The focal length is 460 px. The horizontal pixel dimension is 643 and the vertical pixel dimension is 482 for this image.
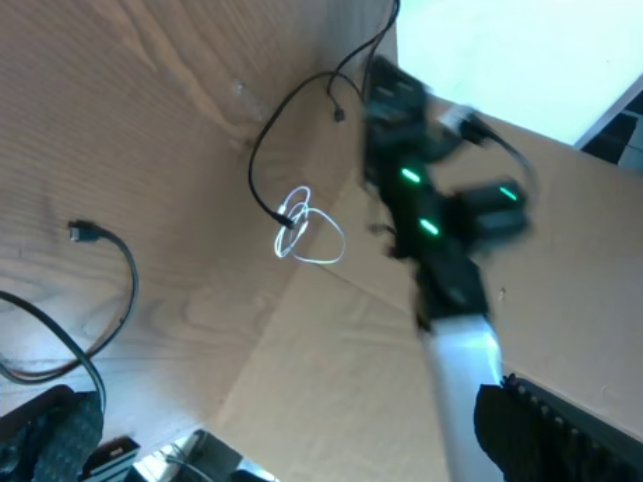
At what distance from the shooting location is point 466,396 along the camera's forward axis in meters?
0.373

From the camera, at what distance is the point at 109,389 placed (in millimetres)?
472

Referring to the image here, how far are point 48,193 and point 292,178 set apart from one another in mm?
419

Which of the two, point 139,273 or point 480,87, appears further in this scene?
point 480,87

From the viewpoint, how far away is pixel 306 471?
2.867 ft

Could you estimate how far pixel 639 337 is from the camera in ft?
2.663

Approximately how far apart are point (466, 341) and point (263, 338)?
1.982 ft

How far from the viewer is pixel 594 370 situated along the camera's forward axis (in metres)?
0.816

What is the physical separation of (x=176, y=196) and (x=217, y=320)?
298mm

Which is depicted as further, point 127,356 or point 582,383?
point 582,383

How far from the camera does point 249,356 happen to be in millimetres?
928

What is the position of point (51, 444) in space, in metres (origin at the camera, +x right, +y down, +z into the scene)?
(-0.049, 0.037, 0.077)

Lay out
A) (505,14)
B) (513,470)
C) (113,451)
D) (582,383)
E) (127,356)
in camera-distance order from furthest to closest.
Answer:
(582,383), (505,14), (113,451), (127,356), (513,470)

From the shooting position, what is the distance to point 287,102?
0.543 metres

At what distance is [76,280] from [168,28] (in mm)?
204

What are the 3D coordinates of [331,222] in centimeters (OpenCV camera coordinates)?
(1.9, -3.7, 94.1)

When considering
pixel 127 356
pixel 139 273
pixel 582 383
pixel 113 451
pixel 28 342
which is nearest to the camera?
pixel 28 342

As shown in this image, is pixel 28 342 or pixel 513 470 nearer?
pixel 513 470

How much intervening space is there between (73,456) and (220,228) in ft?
1.501

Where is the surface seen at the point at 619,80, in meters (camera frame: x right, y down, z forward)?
(0.427, -0.231, 0.683)

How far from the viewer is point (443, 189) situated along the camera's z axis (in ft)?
3.013

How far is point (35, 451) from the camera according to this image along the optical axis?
0.072 metres

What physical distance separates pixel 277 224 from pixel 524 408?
64.0cm
